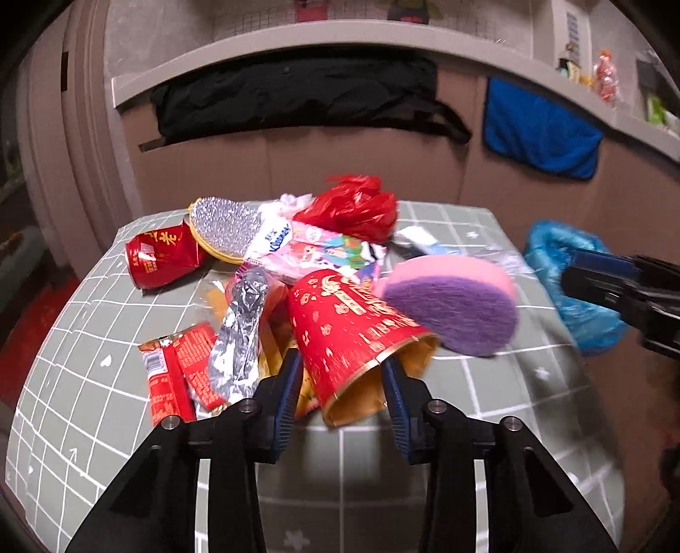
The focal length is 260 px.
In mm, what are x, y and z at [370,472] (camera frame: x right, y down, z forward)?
(17, 106, 123)

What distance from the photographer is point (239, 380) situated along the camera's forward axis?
0.120 m

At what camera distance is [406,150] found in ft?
1.578

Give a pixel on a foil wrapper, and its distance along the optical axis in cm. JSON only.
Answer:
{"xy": [242, 332], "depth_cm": 12.8}

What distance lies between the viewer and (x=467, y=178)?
1.608ft

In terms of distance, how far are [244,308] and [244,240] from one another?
0.112 metres

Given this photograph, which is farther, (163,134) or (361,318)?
(163,134)

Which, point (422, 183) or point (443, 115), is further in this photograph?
point (422, 183)

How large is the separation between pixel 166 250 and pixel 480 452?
28.5 centimetres

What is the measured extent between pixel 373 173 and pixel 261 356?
0.506 meters

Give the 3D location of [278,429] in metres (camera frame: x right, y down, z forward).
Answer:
(-0.019, 0.044, 0.070)

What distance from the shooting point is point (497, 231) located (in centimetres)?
32.2

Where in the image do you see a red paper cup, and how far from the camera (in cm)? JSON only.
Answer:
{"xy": [352, 323], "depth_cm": 13.2}

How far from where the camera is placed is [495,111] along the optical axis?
0.368 m

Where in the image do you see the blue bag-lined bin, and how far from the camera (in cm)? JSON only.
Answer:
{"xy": [552, 241], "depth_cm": 35.9}

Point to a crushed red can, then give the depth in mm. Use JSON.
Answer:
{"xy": [161, 255], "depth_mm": 213}

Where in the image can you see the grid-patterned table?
(106,383)

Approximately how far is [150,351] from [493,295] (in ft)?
0.809

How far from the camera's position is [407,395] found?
0.085 m

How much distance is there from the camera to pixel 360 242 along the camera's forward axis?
0.225 meters

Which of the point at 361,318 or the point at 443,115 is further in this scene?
the point at 443,115

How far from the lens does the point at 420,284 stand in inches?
6.26

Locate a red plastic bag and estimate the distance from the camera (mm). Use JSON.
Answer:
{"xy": [352, 207], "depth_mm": 224}
